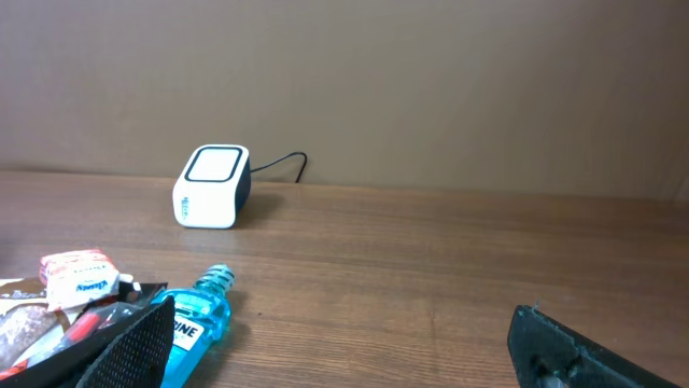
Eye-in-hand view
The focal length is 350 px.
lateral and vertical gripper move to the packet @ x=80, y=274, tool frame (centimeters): left 24.5 / down 13.2
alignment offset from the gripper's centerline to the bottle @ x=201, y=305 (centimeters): left 12.3 / down 14.5
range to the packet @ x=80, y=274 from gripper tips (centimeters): 33.6
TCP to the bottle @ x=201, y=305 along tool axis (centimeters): 16.3
